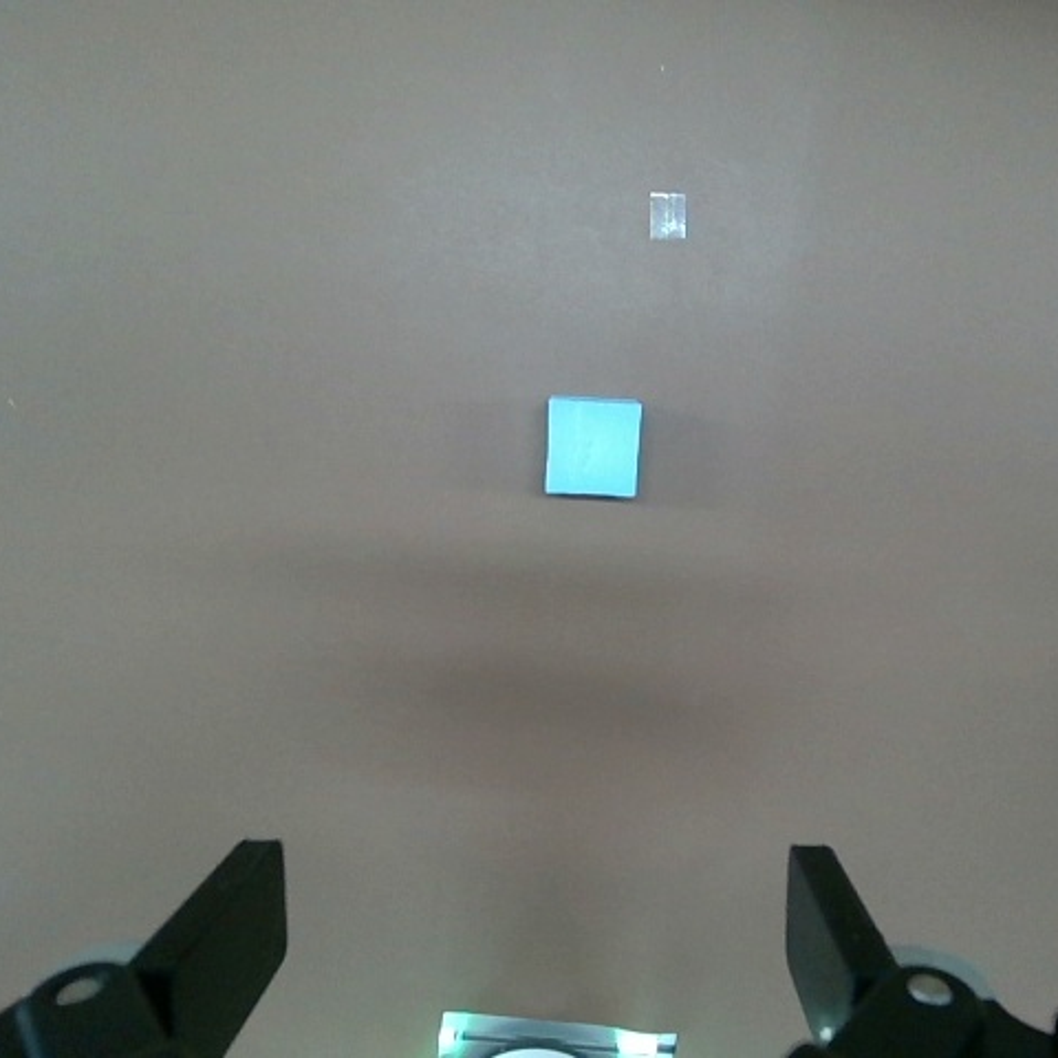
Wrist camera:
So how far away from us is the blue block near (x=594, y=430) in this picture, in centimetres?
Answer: That's 55.5 centimetres.
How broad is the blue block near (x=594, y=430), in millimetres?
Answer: 59 millimetres wide.
